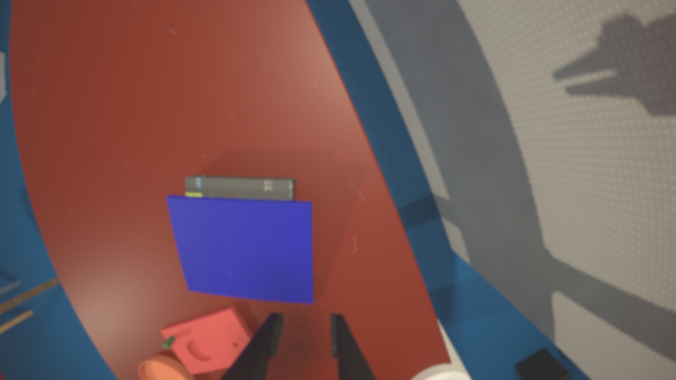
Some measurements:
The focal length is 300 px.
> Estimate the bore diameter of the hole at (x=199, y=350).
3.5 centimetres.
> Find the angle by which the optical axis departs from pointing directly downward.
8 deg.
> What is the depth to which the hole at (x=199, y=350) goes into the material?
0.7 centimetres.
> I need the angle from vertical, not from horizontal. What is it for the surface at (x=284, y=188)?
90 deg.
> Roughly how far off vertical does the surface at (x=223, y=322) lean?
90 deg.
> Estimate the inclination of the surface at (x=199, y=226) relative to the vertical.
76 deg.
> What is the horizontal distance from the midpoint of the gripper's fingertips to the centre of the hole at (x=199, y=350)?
22.4 centimetres.
